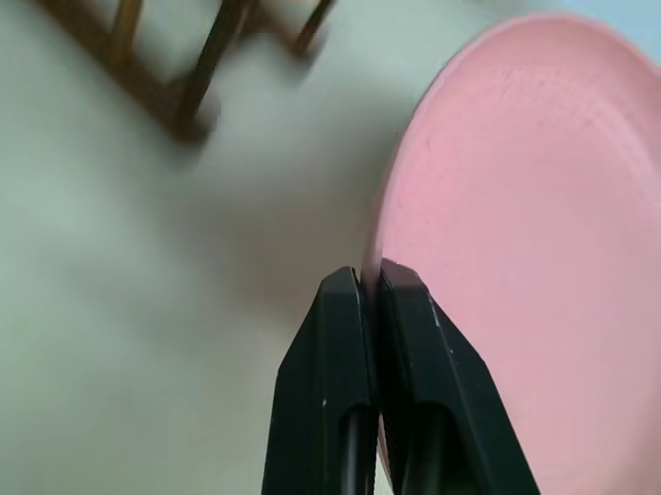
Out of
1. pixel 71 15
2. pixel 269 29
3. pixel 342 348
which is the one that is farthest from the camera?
pixel 269 29

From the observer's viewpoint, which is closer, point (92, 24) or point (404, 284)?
point (404, 284)

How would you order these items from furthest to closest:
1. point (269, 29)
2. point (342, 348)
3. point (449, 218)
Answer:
1. point (269, 29)
2. point (449, 218)
3. point (342, 348)

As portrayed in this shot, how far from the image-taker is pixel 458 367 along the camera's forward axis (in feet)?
0.209

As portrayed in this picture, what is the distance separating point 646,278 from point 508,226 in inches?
3.31

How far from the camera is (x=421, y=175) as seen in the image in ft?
0.404

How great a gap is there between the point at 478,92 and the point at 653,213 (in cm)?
11.3

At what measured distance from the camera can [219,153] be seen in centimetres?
20.1

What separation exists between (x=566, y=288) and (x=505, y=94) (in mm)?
73

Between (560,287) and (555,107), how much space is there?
6.9 centimetres

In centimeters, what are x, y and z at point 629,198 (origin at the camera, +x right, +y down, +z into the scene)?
(13.2, -2.1, 17.5)

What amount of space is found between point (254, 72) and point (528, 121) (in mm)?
149

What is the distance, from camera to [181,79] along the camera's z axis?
0.616 ft

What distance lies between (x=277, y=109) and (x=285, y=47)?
0.040 metres

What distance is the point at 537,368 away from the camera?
13.6 centimetres

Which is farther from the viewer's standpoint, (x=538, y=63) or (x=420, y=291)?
(x=538, y=63)

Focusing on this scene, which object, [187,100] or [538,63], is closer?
[538,63]

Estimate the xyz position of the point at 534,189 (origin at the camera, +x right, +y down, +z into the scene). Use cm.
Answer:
(7.7, -2.2, 14.9)

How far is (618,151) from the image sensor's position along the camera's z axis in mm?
173

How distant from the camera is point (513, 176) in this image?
0.476 ft

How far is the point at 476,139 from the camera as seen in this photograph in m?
0.136

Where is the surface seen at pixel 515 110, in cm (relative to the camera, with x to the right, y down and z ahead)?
(6.8, -4.9, 14.5)

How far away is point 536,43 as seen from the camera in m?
0.137
